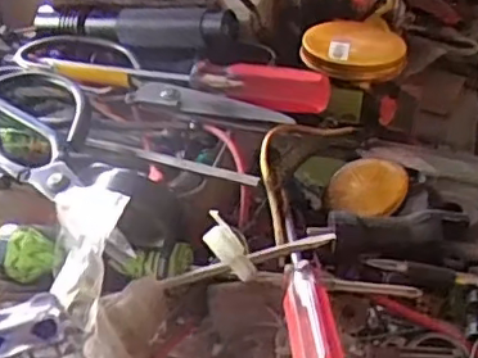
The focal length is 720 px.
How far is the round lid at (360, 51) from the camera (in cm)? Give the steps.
Edges: (299, 47), (407, 54)
True size ≈ 8.6 cm
Apparent size = √((407 - 299)² + (54 - 47)²) = 108 px
Depth = focal length × true size / apparent size = 720 × 8.6 / 108 = 57.3 cm
